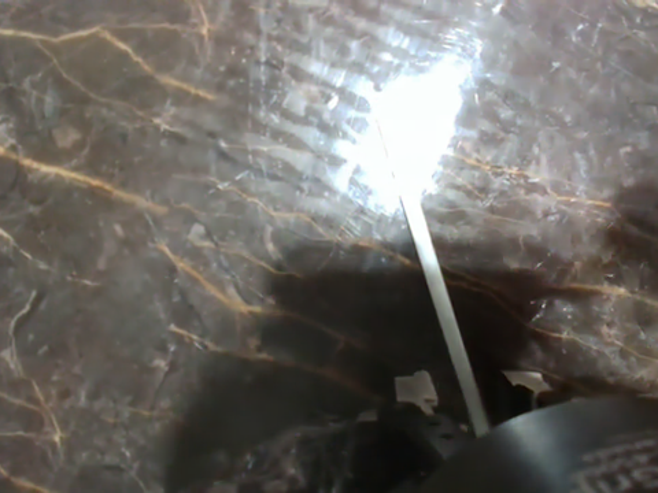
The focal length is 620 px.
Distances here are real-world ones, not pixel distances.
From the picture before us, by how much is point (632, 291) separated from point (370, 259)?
0.291 feet

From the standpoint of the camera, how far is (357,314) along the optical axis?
0.21 m

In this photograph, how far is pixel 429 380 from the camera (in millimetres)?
211

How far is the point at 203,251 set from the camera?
8.34 inches

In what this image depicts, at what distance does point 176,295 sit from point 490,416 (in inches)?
4.52

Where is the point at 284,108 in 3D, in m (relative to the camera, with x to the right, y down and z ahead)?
(-0.015, -0.046, 0.207)

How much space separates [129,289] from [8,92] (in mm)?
76

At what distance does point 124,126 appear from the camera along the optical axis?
0.690 ft

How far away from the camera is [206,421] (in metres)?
0.22

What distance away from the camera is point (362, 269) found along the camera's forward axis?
0.21 metres

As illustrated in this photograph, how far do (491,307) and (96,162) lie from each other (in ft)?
0.46

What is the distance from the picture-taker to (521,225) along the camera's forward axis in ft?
0.68

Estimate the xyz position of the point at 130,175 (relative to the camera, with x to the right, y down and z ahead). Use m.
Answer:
(-0.066, -0.024, 0.211)

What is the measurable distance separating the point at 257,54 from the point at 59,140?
0.235 feet

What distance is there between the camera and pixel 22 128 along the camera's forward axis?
0.21 meters

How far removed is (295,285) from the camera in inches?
8.31

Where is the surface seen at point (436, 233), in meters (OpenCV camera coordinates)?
(0.036, -0.004, 0.207)
